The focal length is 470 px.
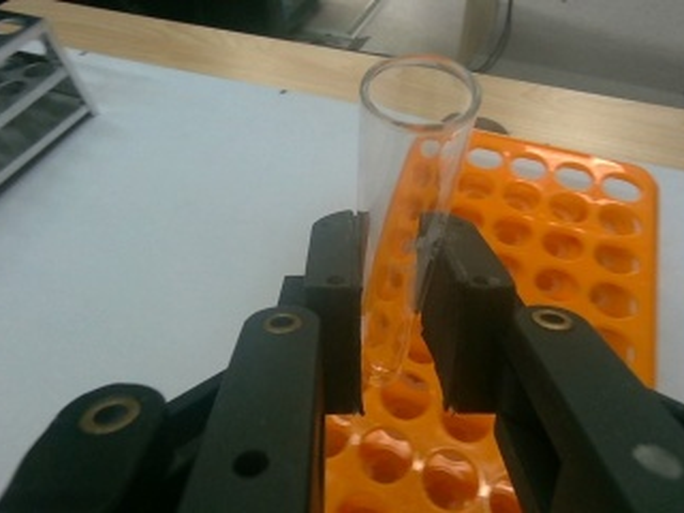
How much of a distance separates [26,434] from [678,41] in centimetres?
208.8

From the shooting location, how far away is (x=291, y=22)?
1.628 m

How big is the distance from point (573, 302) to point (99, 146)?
1.064ft

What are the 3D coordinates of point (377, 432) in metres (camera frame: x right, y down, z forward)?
(0.012, 0.061, 0.161)

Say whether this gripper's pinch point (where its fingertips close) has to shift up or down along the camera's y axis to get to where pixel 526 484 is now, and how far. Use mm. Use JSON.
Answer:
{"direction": "down", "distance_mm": 27}

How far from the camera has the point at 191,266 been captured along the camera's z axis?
27.0 centimetres

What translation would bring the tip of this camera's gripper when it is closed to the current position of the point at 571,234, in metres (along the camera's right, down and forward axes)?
(0.092, -0.017, 0.096)

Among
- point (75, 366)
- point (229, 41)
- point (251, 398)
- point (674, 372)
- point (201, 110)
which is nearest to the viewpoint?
point (251, 398)

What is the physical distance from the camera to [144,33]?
478 mm

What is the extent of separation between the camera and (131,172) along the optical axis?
12.61 inches

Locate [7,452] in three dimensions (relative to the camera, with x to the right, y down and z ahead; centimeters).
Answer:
(-15.1, 8.9, 21.3)

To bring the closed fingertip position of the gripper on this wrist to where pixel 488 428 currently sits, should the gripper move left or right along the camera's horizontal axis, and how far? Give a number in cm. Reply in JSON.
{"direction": "right", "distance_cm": 3.9}

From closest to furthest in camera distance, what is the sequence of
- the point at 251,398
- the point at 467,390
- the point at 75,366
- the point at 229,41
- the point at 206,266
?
the point at 251,398 < the point at 467,390 < the point at 75,366 < the point at 206,266 < the point at 229,41

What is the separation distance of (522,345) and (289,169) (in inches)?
10.26

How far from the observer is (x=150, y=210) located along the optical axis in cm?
29.8

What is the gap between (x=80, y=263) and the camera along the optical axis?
276 mm

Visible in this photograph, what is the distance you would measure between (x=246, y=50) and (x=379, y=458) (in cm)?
40.7

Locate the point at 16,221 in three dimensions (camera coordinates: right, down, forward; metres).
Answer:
(-0.206, -0.022, 0.299)

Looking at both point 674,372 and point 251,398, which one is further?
point 674,372

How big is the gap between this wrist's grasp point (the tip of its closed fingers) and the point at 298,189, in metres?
0.200

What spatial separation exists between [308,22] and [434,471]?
1.885m

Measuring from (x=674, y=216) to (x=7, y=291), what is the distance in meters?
0.391

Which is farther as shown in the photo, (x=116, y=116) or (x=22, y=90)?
(x=116, y=116)

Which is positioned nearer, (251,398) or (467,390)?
(251,398)

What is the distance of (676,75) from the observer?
1464mm

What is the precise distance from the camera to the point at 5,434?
0.716 ft

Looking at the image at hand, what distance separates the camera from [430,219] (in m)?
0.075
